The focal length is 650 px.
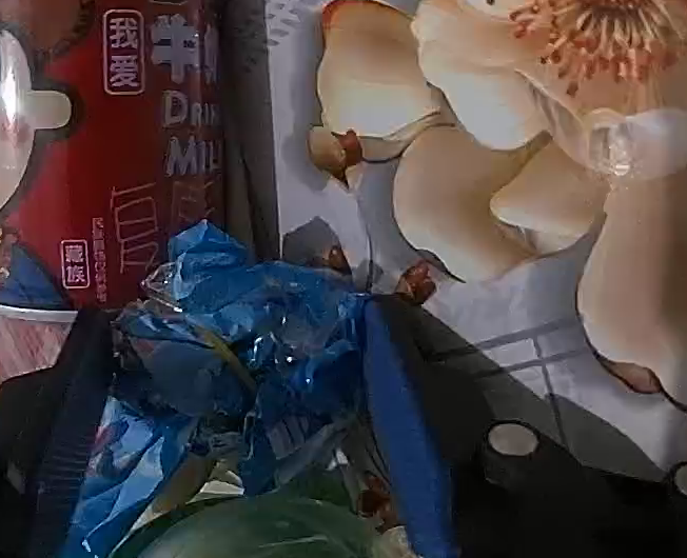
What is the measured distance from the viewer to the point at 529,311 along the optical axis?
0.10 metres

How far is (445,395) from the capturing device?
0.09m

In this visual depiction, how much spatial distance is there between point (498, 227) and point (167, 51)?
2.90 inches

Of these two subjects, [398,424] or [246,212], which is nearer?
[398,424]

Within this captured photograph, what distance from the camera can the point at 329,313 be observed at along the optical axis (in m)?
0.12

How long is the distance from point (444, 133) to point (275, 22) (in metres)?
0.05

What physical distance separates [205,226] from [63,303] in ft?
0.11

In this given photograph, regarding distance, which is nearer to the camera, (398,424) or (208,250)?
(398,424)

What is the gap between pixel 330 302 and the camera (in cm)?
11.8

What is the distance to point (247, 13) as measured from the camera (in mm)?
144

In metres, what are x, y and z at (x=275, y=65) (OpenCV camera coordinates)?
(-0.015, -0.048, 0.140)

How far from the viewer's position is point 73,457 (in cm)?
9.0

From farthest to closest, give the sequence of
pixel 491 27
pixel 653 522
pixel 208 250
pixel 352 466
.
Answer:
pixel 352 466, pixel 208 250, pixel 491 27, pixel 653 522

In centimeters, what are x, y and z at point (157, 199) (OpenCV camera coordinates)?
(-3.7, -1.6, 12.6)

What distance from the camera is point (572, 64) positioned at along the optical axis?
0.09 meters

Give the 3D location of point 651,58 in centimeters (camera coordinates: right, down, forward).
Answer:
(4.2, -2.7, 7.6)

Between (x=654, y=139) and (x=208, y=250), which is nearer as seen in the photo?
(x=654, y=139)

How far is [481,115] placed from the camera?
10.1 cm

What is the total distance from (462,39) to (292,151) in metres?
0.05

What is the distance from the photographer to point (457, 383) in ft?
0.31

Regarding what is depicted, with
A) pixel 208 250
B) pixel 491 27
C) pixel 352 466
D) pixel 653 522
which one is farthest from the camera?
pixel 352 466

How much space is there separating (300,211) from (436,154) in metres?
0.04

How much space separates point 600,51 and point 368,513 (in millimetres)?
111
